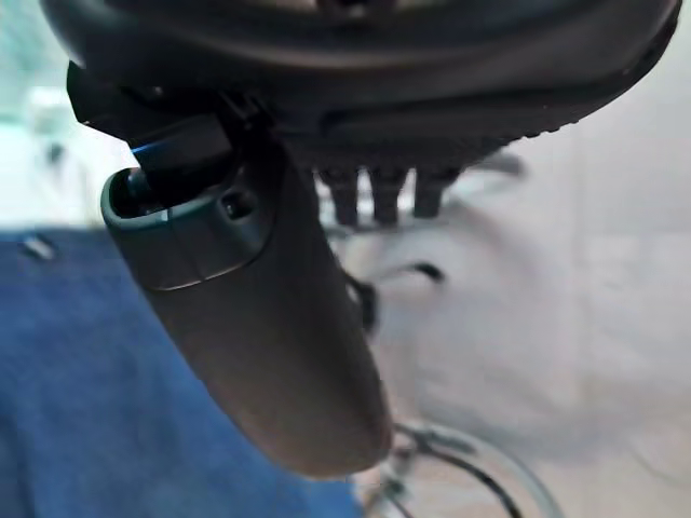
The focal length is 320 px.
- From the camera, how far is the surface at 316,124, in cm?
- about 6.6 cm
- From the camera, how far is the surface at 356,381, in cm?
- about 9.2 cm
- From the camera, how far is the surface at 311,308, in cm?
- about 7.6 cm
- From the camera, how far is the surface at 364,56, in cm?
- about 4.7 cm
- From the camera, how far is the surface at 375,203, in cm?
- about 14.1 cm
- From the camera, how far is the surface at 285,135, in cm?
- about 7.2 cm
